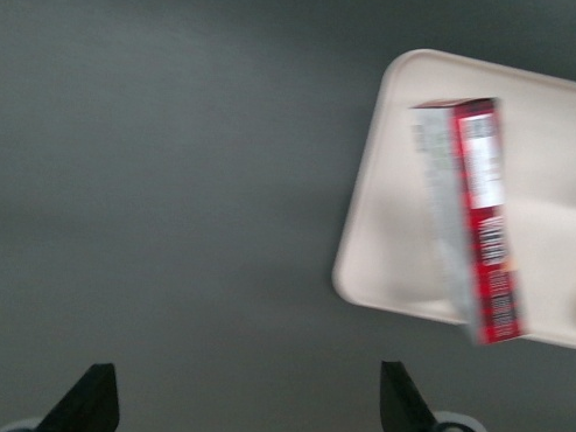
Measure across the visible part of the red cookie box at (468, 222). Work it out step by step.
True span: about 18.9 cm
Edge pixels: (454, 100), (482, 343)
Span in the image = sqrt((482 - 454)^2 + (343 - 100)^2) = 245 px
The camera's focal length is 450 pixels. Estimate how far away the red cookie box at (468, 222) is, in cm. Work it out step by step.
Depth = focal length * true span / span in the image = 450 * 18.9 / 245 = 34.7 cm
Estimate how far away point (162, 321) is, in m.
0.51
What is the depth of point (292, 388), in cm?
52.6
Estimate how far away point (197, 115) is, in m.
0.45
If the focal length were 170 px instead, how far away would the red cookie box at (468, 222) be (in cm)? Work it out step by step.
Depth = focal length * true span / span in the image = 170 * 18.9 / 245 = 13.1 cm
